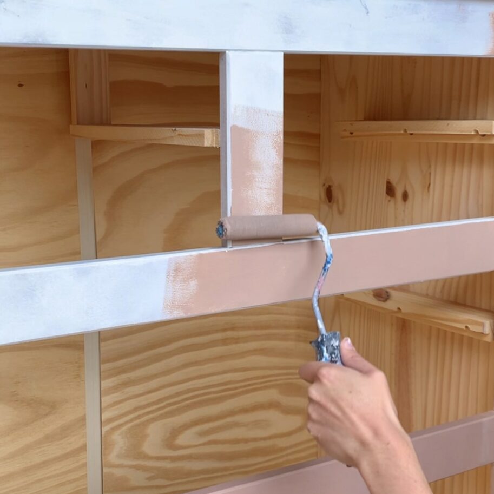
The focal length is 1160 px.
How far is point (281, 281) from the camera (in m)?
1.144
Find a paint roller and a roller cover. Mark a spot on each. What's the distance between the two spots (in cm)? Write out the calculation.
Paint roller: at (290, 231), depth ≈ 111.4 cm
Roller cover: at (267, 226), depth ≈ 109.6 cm
Gap in the image plane ≈ 2.2 cm
Depth gap = 111.4 - 109.6 = 1.8 cm
Straight-line distance = √(gap in the image plane² + depth gap²) = √(2.2² + 1.8²) = 2.8 cm
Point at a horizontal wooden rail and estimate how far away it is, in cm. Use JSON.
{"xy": [429, 131], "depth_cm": 142.8}
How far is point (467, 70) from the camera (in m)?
1.430
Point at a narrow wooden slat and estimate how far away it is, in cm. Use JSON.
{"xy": [89, 113], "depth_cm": 142.3}
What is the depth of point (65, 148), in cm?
145.1
